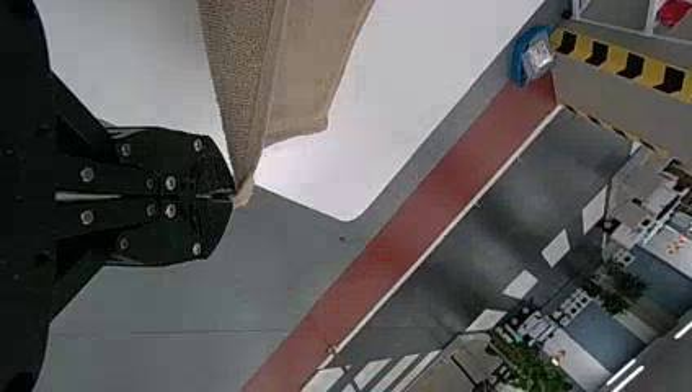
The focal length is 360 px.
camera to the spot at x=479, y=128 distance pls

The distance between the lens and the spot at x=479, y=128 is 92 in.

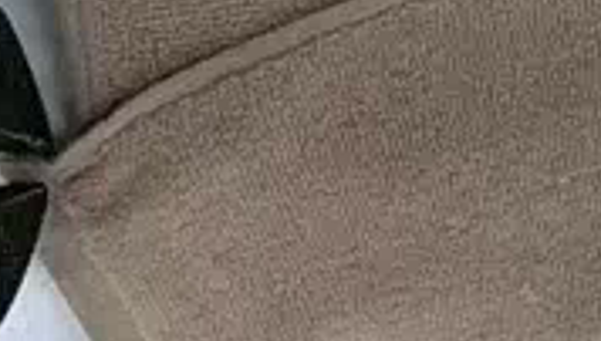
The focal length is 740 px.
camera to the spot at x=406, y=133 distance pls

The distance between the lens and the spot at x=406, y=133 is 9 in.

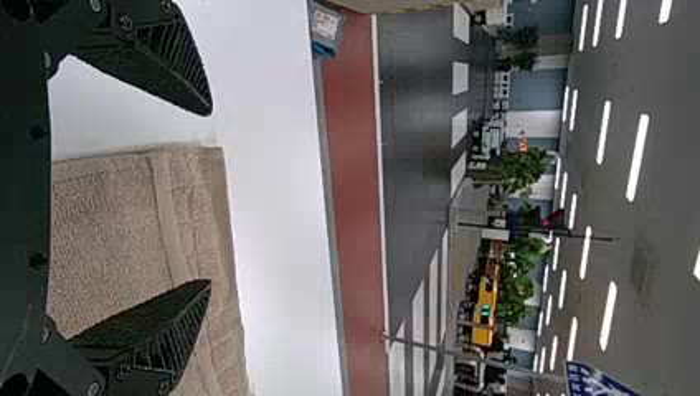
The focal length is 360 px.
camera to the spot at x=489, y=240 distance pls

The distance between the lens and the spot at x=489, y=240 is 496 in.

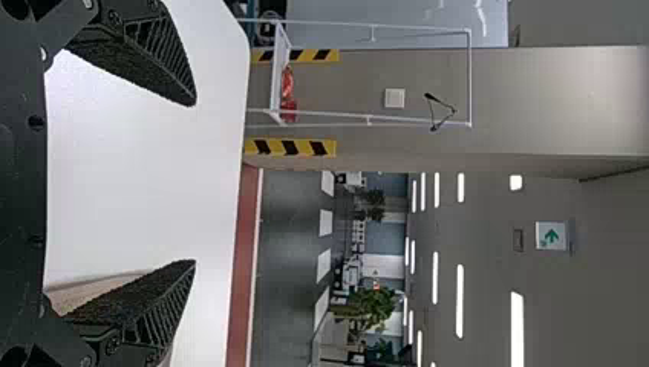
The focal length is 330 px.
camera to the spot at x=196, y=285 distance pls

The distance between the lens and the spot at x=196, y=285 is 19 in.

